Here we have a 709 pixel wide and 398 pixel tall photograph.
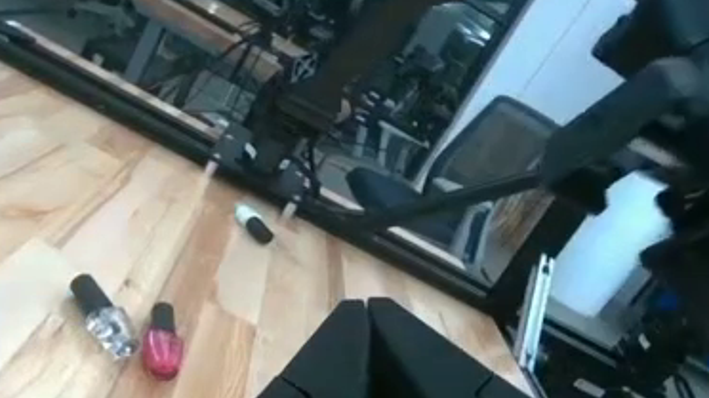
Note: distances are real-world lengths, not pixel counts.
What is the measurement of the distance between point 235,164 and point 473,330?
347 millimetres

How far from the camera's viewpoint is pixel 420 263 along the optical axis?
2.645ft

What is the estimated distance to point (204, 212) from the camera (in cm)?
62.0

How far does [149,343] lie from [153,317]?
0.03 meters

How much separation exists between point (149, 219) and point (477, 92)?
3.49 meters

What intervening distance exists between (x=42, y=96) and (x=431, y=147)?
7.909ft

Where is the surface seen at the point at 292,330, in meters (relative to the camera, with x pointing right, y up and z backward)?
(-0.051, -0.108, -0.501)

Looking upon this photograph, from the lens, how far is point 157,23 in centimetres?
207.3

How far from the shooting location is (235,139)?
0.79 m

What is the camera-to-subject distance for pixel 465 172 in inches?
114.01

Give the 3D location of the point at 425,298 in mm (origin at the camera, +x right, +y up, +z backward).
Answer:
(85, -120, -749)

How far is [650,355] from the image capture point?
0.84 m

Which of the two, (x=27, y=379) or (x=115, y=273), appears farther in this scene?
(x=115, y=273)

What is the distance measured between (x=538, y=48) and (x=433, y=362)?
12.830 feet

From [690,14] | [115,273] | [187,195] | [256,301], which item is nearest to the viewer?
[690,14]

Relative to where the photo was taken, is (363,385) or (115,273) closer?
(363,385)

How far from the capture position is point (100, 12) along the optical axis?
167.66 inches

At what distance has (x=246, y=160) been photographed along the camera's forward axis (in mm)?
764

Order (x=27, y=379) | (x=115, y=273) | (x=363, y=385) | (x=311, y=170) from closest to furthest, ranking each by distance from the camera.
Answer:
(x=363, y=385) → (x=27, y=379) → (x=115, y=273) → (x=311, y=170)

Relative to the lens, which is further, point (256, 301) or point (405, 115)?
point (405, 115)

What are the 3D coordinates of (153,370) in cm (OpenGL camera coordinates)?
(-12.1, -10.3, -36.0)

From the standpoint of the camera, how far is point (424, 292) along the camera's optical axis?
0.77 metres

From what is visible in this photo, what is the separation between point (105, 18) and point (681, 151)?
15.033ft
